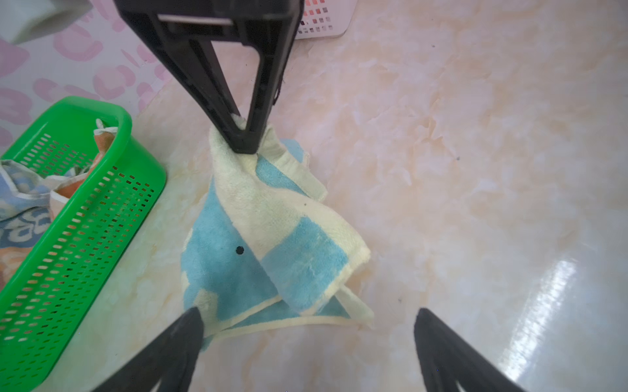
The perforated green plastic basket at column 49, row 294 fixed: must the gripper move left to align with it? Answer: Yes
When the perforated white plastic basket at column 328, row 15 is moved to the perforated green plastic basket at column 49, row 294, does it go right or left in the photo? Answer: left
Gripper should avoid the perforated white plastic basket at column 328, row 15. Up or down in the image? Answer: down
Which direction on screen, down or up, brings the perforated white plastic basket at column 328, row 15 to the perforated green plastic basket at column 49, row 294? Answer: down
